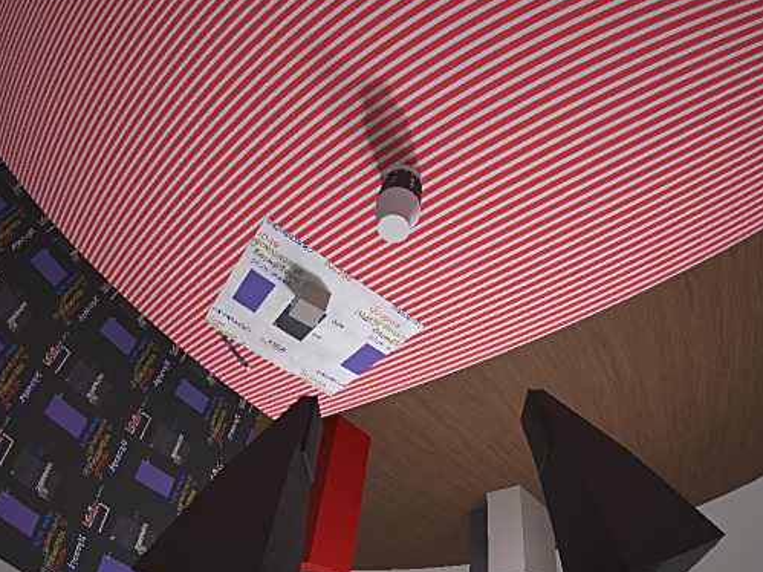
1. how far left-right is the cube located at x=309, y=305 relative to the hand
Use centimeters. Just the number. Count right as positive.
-12.4
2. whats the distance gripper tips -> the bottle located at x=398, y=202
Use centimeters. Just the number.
26.4
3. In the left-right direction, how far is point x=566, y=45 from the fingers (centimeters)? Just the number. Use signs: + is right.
17.0
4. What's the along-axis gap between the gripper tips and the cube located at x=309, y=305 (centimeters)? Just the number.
36.3
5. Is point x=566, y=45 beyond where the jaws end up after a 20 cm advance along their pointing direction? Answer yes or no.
yes
